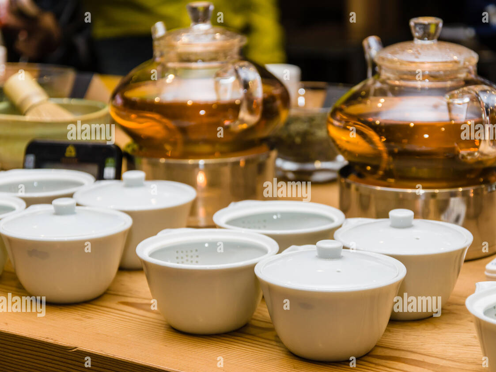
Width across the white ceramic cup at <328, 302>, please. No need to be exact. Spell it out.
Eight centimetres.
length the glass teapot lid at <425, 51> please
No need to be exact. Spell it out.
Eight centimetres.
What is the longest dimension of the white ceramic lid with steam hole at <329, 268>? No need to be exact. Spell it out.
Ten centimetres.
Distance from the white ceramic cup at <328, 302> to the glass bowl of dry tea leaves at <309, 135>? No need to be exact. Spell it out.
Forty-three centimetres.
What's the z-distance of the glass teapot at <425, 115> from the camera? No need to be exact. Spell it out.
Eighty-four centimetres.
